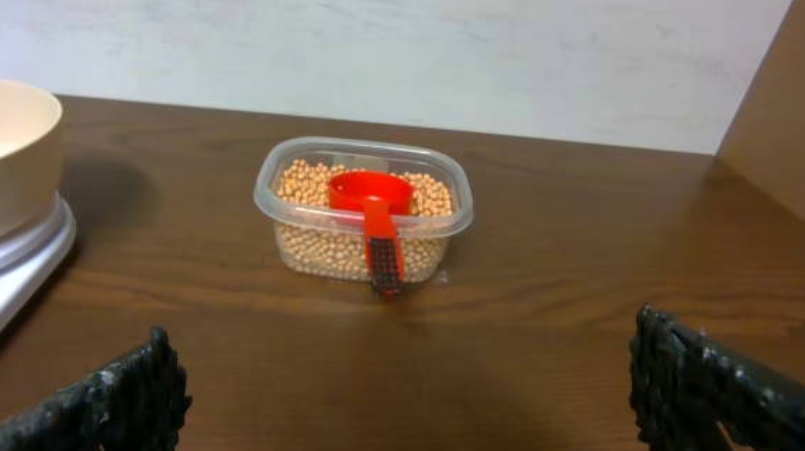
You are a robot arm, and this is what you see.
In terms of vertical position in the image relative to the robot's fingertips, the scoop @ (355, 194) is further up.
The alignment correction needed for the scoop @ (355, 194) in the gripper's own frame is 31mm to the left and 72mm down.
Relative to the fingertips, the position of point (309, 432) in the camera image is lower.
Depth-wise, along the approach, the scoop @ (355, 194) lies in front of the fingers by 261mm.
